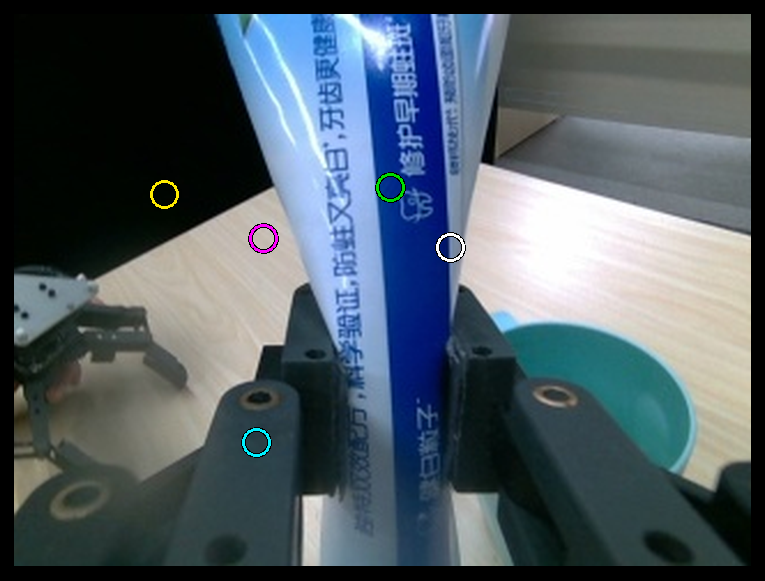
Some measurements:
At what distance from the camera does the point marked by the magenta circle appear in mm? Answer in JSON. {"estimate_mm": 564}
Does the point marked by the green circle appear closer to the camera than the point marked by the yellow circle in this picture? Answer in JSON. {"estimate": true}
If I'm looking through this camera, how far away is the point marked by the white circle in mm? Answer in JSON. {"estimate_mm": 82}
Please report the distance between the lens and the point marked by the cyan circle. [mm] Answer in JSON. {"estimate_mm": 61}
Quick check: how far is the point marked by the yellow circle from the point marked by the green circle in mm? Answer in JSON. {"estimate_mm": 1141}
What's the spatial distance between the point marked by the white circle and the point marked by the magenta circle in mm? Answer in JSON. {"estimate_mm": 506}
